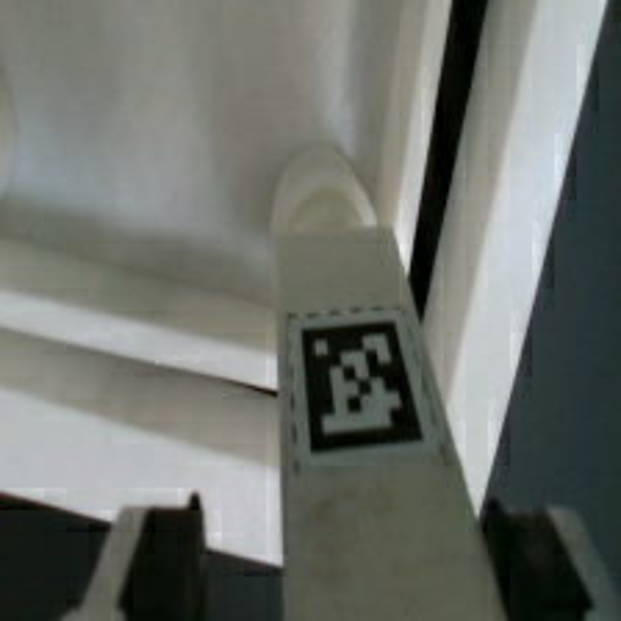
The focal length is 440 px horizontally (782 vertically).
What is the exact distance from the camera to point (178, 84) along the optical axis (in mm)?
142

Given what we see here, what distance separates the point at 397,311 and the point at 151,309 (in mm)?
81

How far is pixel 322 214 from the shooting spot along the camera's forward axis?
122mm

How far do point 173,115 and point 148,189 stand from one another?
1.7 cm

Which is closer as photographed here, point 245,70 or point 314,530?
point 314,530

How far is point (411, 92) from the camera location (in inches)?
5.29

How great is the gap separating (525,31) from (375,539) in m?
0.099

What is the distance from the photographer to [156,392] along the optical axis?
144 mm

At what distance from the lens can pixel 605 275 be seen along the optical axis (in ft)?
0.568

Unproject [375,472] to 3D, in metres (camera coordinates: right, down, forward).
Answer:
(0.010, 0.016, 0.073)

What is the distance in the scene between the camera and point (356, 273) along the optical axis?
100mm

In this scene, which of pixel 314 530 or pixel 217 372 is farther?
pixel 217 372

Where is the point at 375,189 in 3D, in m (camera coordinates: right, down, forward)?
(0.022, -0.023, 0.156)

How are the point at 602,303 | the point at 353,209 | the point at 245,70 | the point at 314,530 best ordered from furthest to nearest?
the point at 602,303 → the point at 245,70 → the point at 353,209 → the point at 314,530

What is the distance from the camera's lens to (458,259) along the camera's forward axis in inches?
5.71

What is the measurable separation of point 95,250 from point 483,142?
12.9cm

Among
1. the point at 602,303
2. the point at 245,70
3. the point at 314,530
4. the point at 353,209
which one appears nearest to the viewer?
the point at 314,530

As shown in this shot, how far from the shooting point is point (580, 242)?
0.169m

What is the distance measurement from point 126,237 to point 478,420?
124 mm

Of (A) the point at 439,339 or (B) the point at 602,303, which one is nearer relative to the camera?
(A) the point at 439,339

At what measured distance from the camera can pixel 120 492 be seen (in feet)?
0.450

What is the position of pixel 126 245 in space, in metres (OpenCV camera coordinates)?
(-0.065, -0.012, 0.151)
